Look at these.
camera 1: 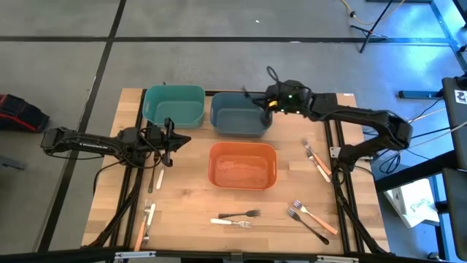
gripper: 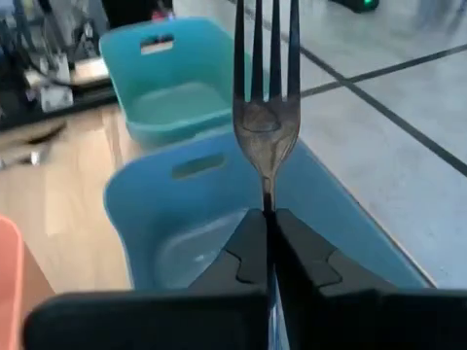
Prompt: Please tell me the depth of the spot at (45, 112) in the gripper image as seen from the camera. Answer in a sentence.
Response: Looking through the camera, the spot at (45, 112) in the gripper image is about 511 mm away.

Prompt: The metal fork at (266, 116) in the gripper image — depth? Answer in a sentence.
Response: The photo places the metal fork at (266, 116) in the gripper image at a depth of 101 mm.

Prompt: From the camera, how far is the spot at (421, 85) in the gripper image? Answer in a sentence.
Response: Relative to the camera, the spot at (421, 85) in the gripper image sits at a depth of 2085 mm.

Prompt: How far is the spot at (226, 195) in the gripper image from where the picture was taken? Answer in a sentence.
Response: The depth of the spot at (226, 195) in the gripper image is 348 mm.

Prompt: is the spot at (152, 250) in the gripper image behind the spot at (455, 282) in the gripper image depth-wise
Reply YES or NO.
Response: NO.

